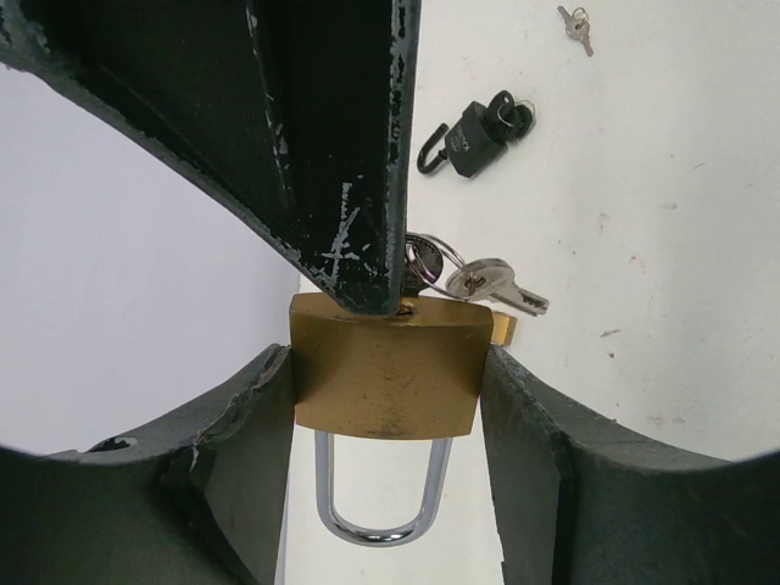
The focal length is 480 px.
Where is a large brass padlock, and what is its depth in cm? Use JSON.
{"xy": [399, 377], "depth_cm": 13.7}
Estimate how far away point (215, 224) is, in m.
0.675
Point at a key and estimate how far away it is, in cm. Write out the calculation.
Position in the image: (485, 279)
Edges: (496, 300), (505, 261)
Size in the image = √((505 − 496)² + (300 − 261)²) = 40 px
True size ≈ 1.2 cm
Depth = focal length × true size / size in the image = 480 × 1.2 / 40 = 14.4 cm
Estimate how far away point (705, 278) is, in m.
0.309
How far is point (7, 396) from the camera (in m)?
0.516
